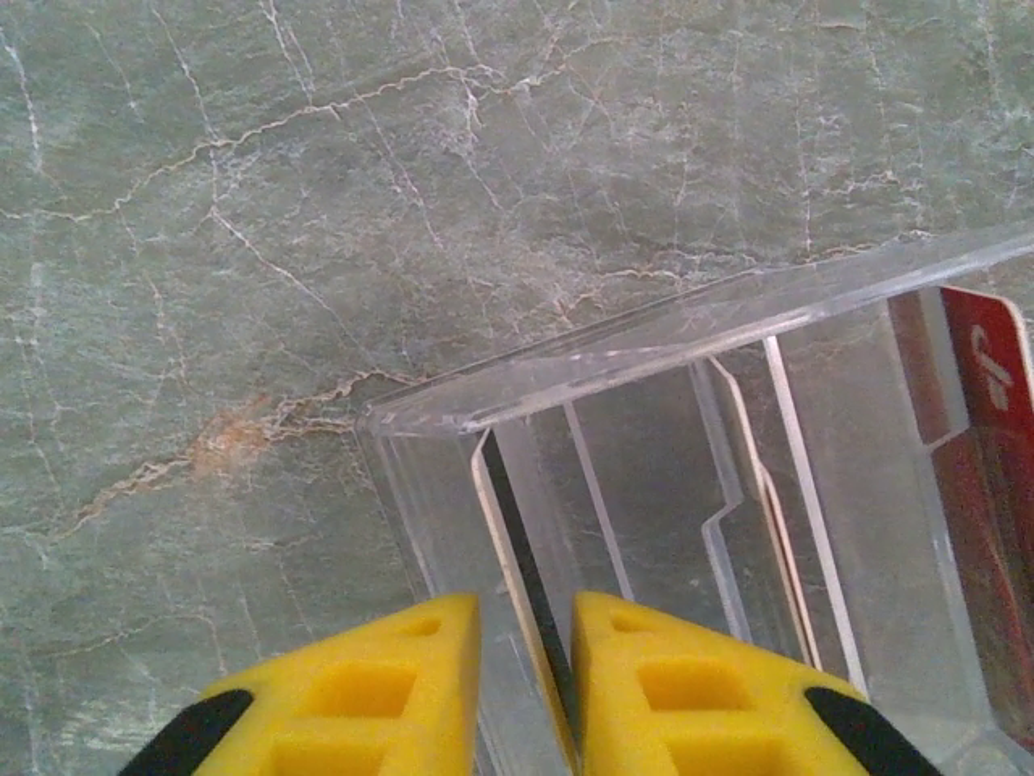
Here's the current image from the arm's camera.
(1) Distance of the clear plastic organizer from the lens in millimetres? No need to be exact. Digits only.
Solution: 146
